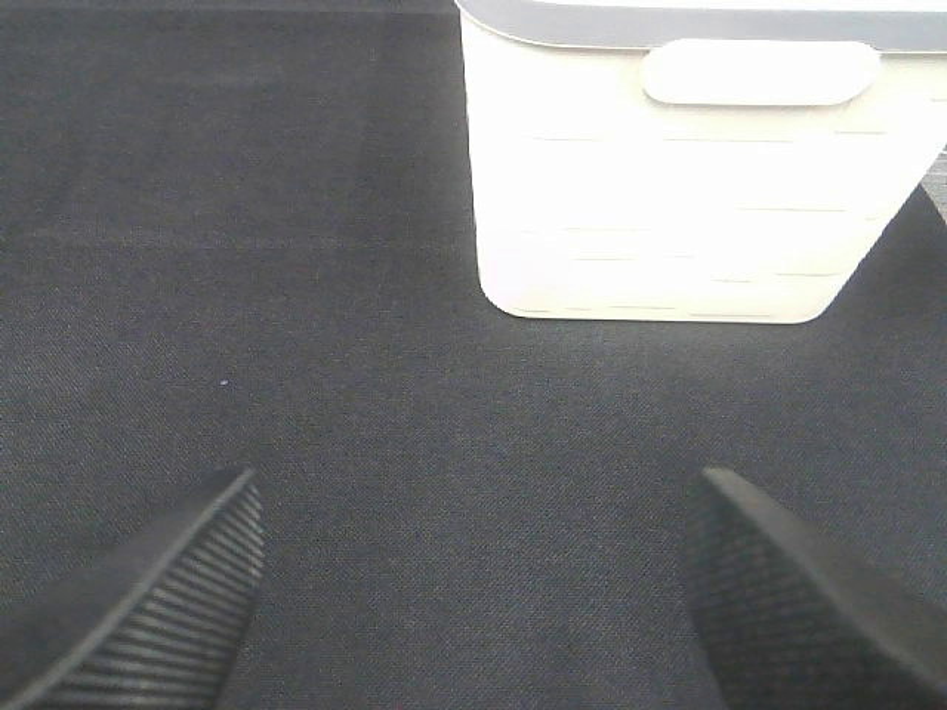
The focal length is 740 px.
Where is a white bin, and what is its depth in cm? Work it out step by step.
Pixel: (696, 178)
Opposite edges: (471, 161), (932, 161)
Apparent span = 932 - 471 = 461 px
True span ≈ 21.0 cm
Depth = focal length · true span / apparent span = 740 · 21.0 / 461 = 33.7 cm
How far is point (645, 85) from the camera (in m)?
0.296
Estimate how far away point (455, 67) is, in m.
0.623
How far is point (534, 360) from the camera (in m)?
0.434
